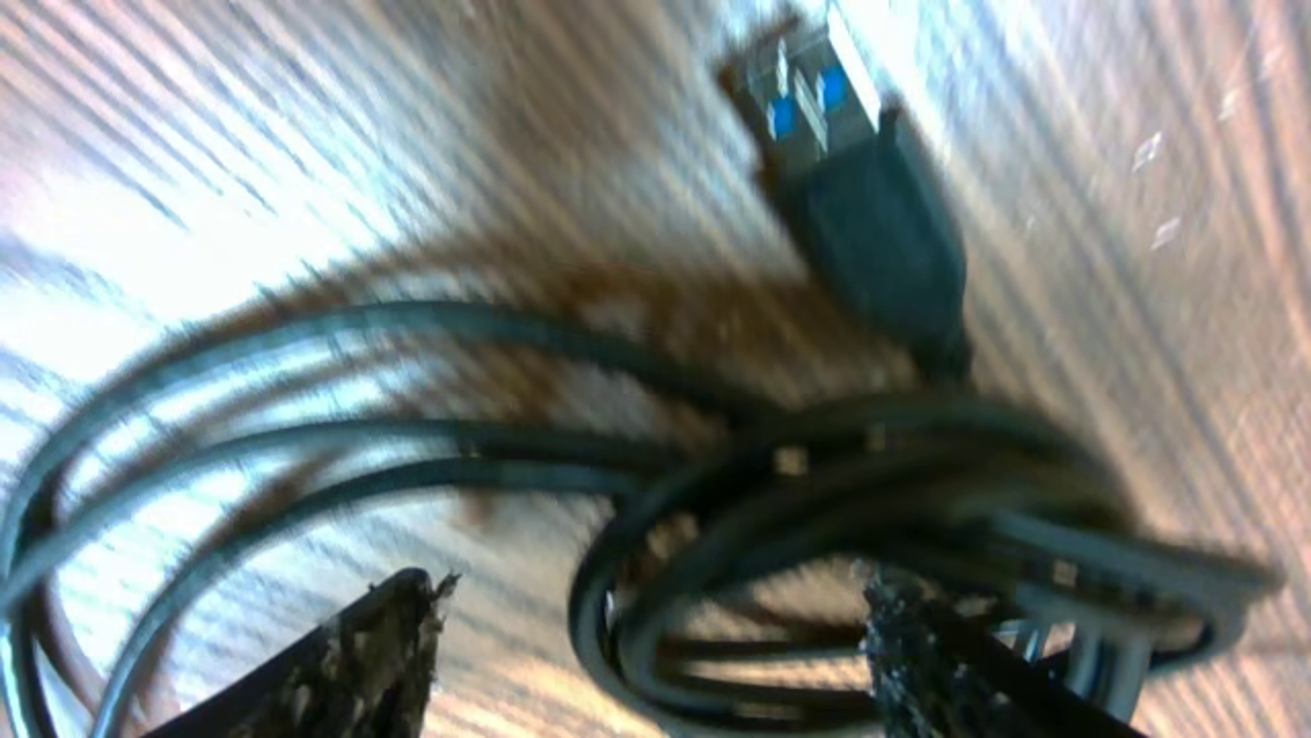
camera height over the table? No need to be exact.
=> It's 3 inches up.
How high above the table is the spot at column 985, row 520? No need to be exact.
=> It's 1 inch up.
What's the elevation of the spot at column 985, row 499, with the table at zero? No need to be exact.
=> Its height is 1 inch.
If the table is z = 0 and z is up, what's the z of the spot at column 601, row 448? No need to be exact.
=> Its height is 0 inches.
